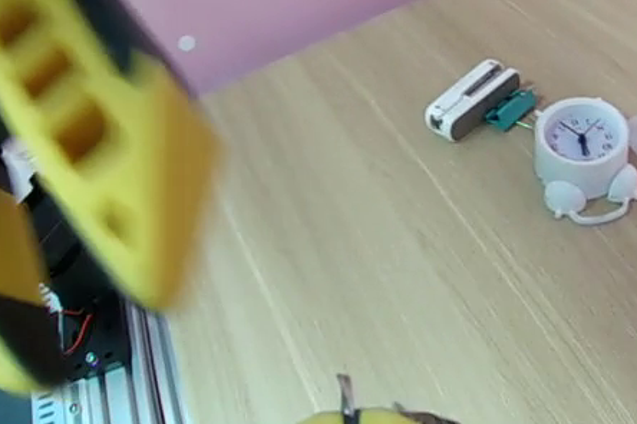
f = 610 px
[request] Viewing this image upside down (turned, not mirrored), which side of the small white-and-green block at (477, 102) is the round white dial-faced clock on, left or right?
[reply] left
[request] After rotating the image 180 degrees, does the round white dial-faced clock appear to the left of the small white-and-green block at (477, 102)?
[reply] yes
